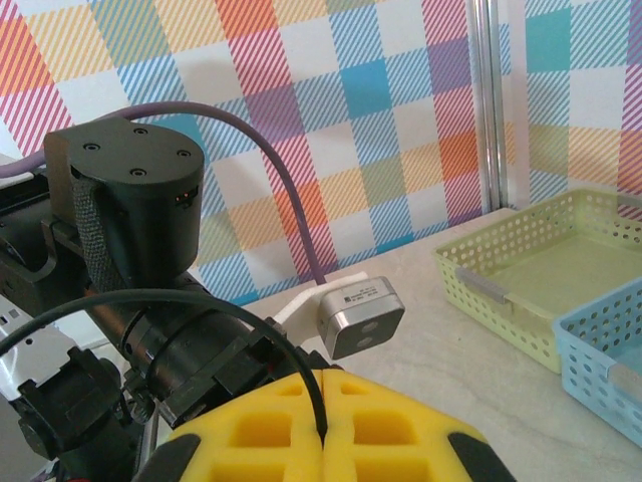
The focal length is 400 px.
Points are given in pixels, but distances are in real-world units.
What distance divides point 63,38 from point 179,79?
0.160 m

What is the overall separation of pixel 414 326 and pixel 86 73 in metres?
0.603

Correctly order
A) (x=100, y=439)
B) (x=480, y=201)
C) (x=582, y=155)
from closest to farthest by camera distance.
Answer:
(x=100, y=439) → (x=582, y=155) → (x=480, y=201)

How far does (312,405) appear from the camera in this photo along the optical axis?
7.3 centimetres

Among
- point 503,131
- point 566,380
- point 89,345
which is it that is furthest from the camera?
point 503,131

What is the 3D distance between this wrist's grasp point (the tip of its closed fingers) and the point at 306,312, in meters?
0.120

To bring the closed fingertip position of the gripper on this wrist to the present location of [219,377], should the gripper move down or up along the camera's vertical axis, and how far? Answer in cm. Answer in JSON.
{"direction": "down", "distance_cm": 1.9}

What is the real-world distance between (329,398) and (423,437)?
20mm

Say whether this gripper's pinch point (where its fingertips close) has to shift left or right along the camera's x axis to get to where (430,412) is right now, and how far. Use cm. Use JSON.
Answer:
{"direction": "right", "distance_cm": 1.9}

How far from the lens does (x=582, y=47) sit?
1.905ft

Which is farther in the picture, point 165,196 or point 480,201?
point 480,201

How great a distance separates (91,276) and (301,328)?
10.7cm

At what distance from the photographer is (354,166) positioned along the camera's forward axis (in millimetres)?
753

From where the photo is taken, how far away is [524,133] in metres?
0.740

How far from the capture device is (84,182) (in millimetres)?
155

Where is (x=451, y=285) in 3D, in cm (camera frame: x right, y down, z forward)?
(18.5, 5.9, 53.8)

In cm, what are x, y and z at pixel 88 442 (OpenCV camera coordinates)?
(-23.4, 20.6, 40.2)

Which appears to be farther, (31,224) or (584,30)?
(584,30)

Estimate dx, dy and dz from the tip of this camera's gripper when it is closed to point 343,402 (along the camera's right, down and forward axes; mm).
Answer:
(4, -5, -19)

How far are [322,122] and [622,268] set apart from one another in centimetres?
51.1

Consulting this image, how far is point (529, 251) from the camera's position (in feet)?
2.009

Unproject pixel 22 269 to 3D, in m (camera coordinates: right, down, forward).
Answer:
(-0.154, 0.014, 0.204)

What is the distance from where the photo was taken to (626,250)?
22.38 inches

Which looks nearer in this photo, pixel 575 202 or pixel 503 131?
pixel 575 202

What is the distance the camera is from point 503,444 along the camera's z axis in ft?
1.187

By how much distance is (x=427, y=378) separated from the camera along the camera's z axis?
0.456m

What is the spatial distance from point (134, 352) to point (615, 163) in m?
0.694
